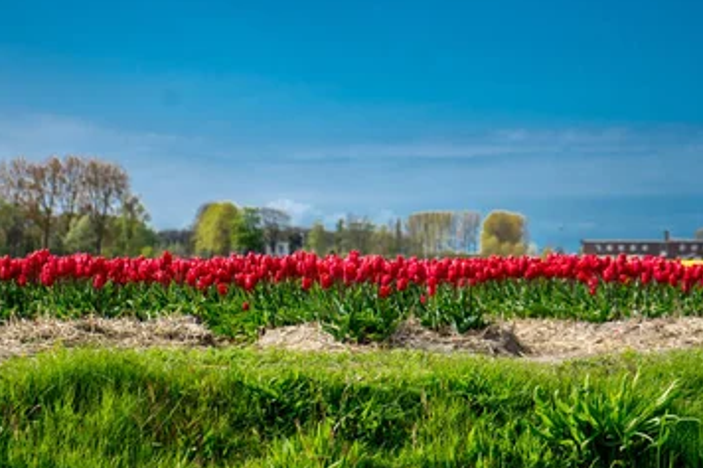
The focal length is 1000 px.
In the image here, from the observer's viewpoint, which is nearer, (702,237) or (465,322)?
(465,322)

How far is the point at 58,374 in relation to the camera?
725 centimetres

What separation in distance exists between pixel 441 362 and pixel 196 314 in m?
5.90

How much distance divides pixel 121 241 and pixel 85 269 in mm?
50731

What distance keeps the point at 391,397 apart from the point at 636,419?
206 cm

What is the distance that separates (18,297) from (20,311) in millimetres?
345

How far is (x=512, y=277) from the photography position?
16.3 meters

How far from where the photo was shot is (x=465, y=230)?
79769 millimetres

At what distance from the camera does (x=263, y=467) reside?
5757 millimetres

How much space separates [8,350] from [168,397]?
4782 millimetres

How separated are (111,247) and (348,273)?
174ft

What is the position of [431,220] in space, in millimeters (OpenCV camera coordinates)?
(6404, -1087, 80132)

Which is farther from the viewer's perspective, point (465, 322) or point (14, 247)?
point (14, 247)

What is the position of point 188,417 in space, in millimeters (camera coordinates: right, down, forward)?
(-1135, 1279, 6864)

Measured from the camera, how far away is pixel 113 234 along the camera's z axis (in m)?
64.2

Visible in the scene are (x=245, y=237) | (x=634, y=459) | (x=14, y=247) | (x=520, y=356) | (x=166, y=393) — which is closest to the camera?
(x=634, y=459)

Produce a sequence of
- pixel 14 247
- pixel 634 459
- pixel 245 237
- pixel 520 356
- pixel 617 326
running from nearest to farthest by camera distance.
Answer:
pixel 634 459 → pixel 520 356 → pixel 617 326 → pixel 14 247 → pixel 245 237

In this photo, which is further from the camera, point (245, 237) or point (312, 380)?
point (245, 237)

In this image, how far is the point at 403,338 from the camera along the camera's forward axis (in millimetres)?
12234

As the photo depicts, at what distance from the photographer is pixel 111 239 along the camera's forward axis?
211 ft

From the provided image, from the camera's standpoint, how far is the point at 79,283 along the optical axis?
14639mm

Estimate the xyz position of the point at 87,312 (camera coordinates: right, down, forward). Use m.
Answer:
(-3.74, 1.12, 14.01)

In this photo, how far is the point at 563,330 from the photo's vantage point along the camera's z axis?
563 inches
